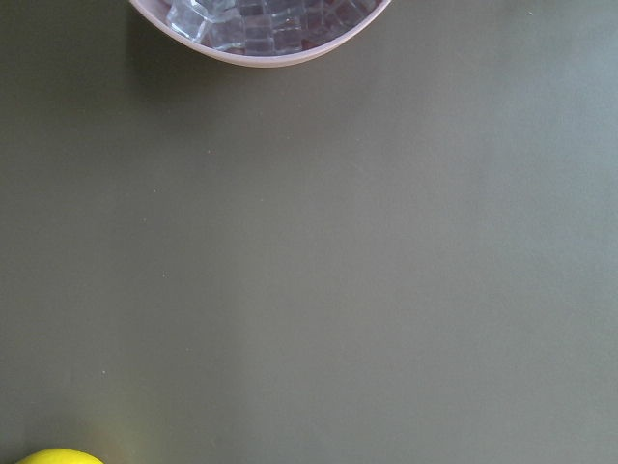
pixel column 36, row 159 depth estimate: 0.357 m
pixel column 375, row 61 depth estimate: 0.365 m
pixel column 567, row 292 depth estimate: 0.388 m
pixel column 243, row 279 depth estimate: 0.373 m
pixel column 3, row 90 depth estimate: 0.352 m
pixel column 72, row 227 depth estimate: 0.363 m
